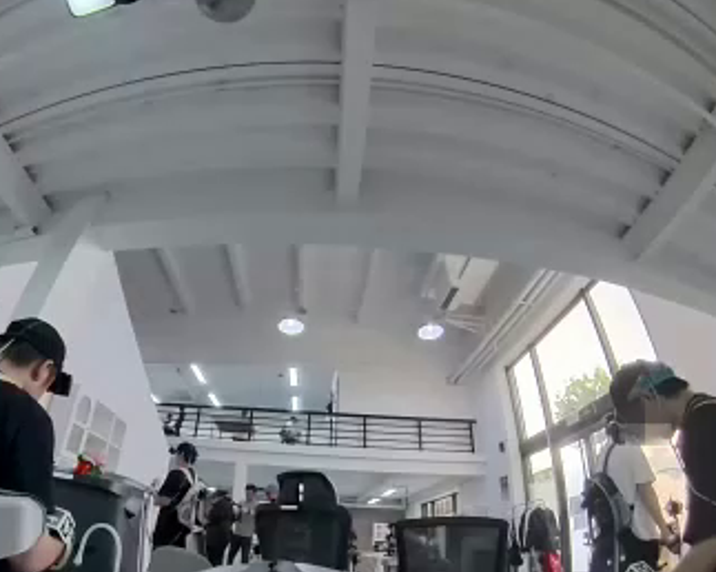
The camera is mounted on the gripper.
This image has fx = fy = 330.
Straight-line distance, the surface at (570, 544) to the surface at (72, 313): 6.77 meters.
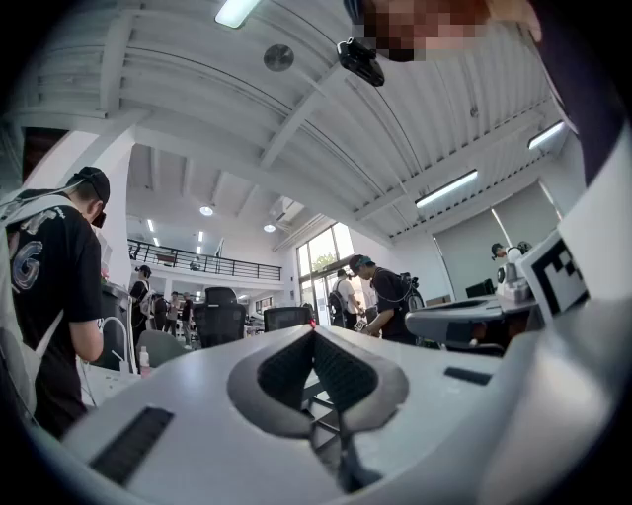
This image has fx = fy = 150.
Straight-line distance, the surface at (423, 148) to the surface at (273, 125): 1.92 meters.
